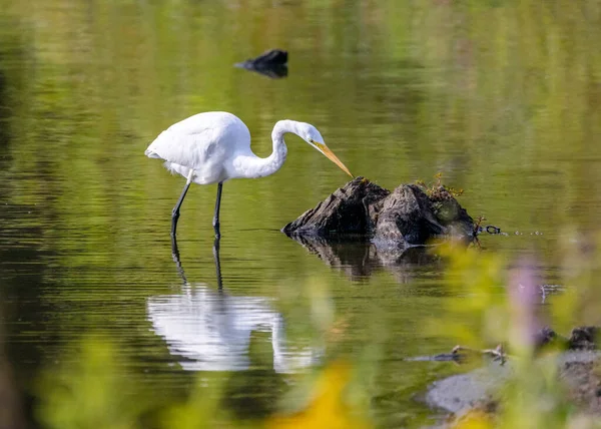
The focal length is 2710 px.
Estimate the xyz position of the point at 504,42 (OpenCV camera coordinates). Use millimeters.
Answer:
(4021, -3389, 53469)

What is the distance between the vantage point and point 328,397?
226 inches

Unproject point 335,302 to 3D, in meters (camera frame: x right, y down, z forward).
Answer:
(0.20, 0.51, 15.71)

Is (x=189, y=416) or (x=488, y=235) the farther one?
(x=488, y=235)

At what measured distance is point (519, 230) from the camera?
67.7 feet

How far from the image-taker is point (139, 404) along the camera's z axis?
37.1 ft

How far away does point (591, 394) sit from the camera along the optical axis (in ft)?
35.4

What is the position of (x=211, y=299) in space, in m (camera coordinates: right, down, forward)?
(-0.52, 0.50, 15.95)

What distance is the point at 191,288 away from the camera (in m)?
16.7

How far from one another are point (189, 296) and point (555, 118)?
62.4 ft

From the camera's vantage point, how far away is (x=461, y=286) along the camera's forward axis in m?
16.4

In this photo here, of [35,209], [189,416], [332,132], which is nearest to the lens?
[189,416]

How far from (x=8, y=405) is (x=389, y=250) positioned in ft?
44.5

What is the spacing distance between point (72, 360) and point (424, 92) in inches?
1050

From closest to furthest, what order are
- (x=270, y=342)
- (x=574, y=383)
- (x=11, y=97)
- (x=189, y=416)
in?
(x=189, y=416) → (x=574, y=383) → (x=270, y=342) → (x=11, y=97)

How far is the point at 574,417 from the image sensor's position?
9.70 m

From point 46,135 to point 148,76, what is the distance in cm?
1228

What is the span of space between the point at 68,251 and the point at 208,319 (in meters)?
4.10

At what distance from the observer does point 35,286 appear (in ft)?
54.0

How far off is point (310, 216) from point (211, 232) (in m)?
0.79

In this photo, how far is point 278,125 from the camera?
20031 mm

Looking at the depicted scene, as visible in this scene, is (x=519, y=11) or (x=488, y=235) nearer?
(x=488, y=235)

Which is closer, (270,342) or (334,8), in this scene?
(270,342)
